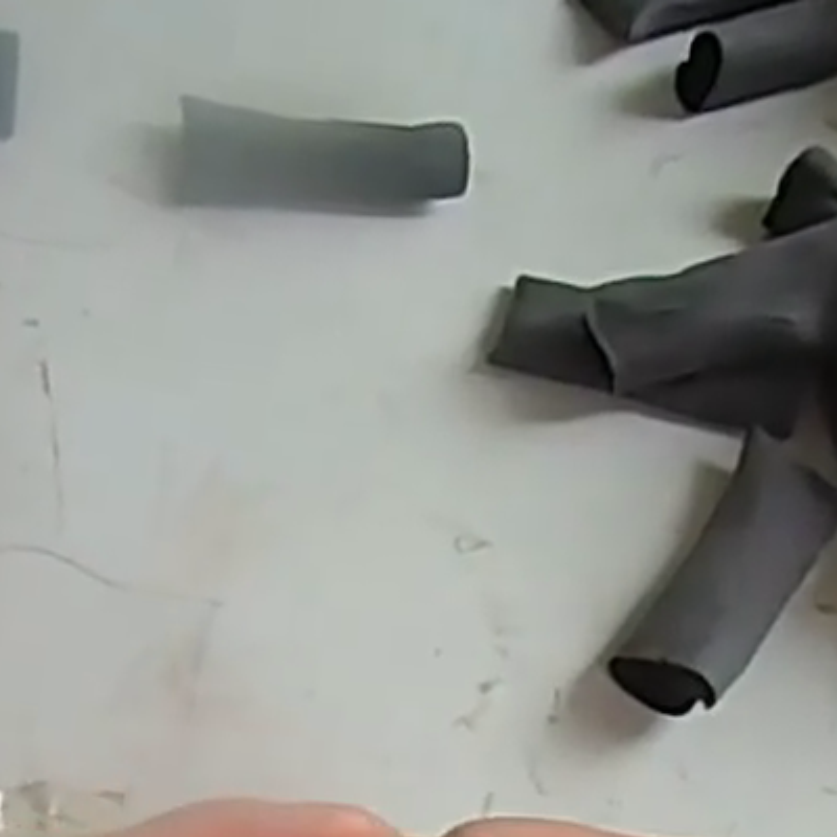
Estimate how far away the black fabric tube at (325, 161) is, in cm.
56.1
